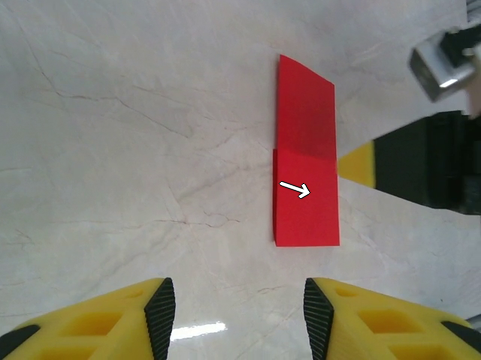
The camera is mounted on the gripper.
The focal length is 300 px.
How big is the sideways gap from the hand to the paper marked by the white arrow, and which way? Close to 0.074 metres right.
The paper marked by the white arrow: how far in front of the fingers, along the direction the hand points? Close to 0.205 metres.
